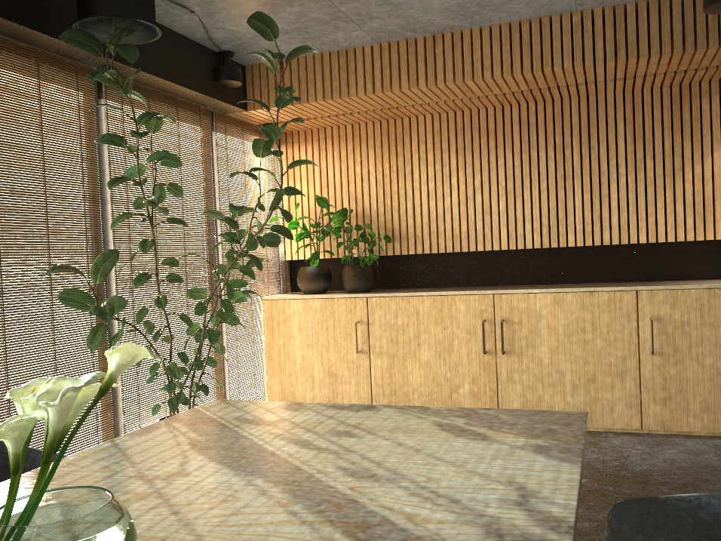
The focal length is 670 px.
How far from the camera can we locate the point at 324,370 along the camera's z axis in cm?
675

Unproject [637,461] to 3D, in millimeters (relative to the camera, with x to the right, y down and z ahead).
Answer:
(2081, 1433, 5000)

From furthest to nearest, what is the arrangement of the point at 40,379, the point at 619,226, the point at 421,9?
the point at 619,226 > the point at 421,9 > the point at 40,379

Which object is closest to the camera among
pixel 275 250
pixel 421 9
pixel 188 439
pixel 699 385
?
pixel 188 439

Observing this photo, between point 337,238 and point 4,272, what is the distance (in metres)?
3.82

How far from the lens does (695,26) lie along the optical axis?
5.08 meters

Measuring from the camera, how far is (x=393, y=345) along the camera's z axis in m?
6.49

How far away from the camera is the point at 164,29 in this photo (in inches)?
206

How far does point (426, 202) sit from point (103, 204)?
3304 millimetres

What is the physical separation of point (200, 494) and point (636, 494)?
3.35m

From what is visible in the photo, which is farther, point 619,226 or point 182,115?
point 619,226

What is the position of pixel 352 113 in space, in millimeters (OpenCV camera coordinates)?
(-79, -1572, 6724)

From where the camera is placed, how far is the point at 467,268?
7.02 meters

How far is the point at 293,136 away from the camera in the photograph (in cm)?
750

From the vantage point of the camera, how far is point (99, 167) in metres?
4.83

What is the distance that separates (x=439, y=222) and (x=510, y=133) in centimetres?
113

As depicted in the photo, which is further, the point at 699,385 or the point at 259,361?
the point at 259,361

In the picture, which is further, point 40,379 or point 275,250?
point 275,250

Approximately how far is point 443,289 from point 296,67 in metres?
2.56

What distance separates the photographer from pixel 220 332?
560 cm

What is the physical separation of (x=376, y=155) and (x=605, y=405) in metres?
3.36

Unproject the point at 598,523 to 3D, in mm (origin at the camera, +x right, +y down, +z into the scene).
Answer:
(1397, 1484, 3906)

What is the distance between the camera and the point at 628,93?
625cm
